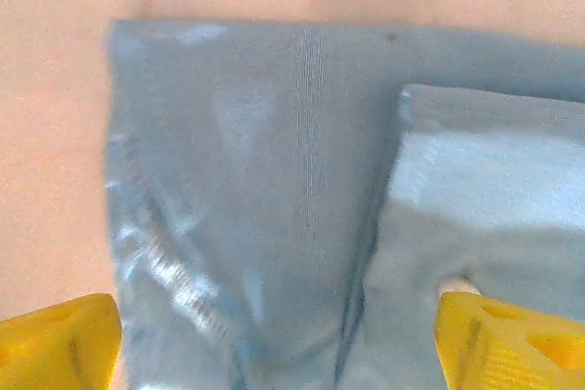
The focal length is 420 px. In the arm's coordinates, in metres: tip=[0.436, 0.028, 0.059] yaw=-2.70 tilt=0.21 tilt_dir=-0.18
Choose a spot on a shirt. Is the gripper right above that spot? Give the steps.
Shirt: at (248, 160)
Spot straight below the gripper: (298, 231)
Offset right in the picture ≈ -0.015 m
Offset up in the picture ≈ 0.022 m
Picture right, in the arm's axes = (cos(yaw), sin(yaw)) = (cos(-2.70), sin(-2.70)) = (-0.904, -0.427)
Picture up, in the arm's axes = (-sin(yaw), cos(yaw)) = (0.427, -0.904)
Move = offset right × picture right + offset up × picture up = -0.015 × (-0.904, -0.427) + 0.022 × (0.427, -0.904) = (0.023, -0.013) m
Target = tip + move = (0.436, 0.028) + (0.023, -0.013) = (0.459, 0.015) m
Length of the move = √(0.023² + (-0.013)²) = 0.026 m
Lined up (within 0.02 m)? 0.026 ≥ 0.02, so no
